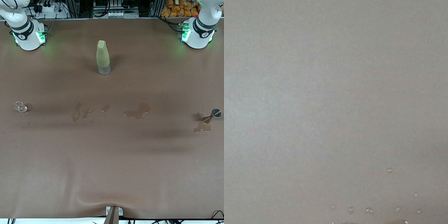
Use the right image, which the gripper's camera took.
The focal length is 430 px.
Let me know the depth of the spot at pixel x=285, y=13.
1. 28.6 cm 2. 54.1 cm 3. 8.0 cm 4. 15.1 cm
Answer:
2.
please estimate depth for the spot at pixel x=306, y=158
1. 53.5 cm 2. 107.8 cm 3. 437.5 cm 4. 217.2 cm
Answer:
1.
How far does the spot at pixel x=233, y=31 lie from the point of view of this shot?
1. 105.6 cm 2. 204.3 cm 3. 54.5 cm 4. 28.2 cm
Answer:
3.
